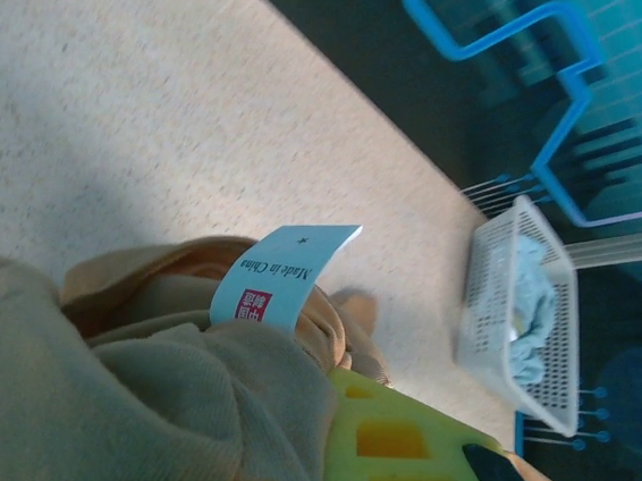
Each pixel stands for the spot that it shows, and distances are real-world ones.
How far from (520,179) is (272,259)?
77.8cm

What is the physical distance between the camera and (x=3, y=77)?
344 millimetres

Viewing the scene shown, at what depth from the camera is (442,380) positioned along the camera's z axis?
26.92 inches

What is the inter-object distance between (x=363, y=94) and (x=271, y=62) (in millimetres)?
179

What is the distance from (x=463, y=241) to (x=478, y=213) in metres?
0.10

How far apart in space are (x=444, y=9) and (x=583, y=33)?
0.559ft

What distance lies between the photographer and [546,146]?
70.0 cm

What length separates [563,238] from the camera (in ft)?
2.97

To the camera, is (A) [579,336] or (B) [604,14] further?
(A) [579,336]

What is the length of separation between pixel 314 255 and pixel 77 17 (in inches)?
16.73

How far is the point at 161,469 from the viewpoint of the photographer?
0.05 meters

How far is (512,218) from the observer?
771 millimetres

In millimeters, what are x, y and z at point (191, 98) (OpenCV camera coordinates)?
(-138, -151, 464)

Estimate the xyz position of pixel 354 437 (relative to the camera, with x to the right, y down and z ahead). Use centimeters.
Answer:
(0.5, 3.0, 6.7)

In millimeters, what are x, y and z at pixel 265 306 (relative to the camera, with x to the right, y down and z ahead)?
(-11, 13, 88)

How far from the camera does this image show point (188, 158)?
44.9 cm

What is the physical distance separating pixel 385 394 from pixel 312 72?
593 mm

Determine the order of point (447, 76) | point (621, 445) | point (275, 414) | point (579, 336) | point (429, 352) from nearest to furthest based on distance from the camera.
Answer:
point (275, 414)
point (447, 76)
point (429, 352)
point (621, 445)
point (579, 336)

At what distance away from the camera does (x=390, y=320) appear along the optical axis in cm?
62.4

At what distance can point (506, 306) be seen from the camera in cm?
66.7

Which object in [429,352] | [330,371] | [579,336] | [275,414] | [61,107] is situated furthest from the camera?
[579,336]

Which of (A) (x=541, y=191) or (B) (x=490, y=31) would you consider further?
(A) (x=541, y=191)

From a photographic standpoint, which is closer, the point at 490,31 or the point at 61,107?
the point at 61,107
